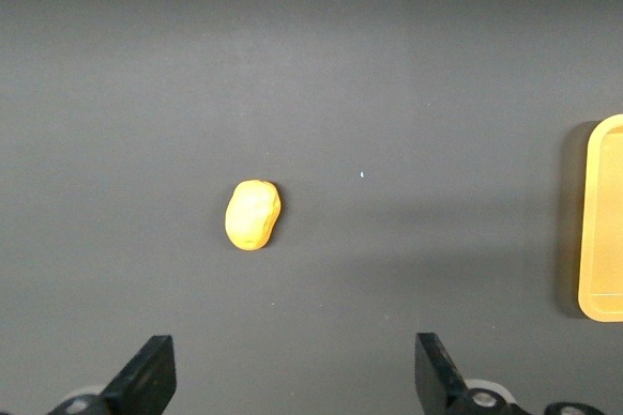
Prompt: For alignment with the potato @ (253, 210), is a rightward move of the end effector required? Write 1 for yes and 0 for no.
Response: 0

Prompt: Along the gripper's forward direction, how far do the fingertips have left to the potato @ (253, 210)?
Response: 35.7 centimeters.

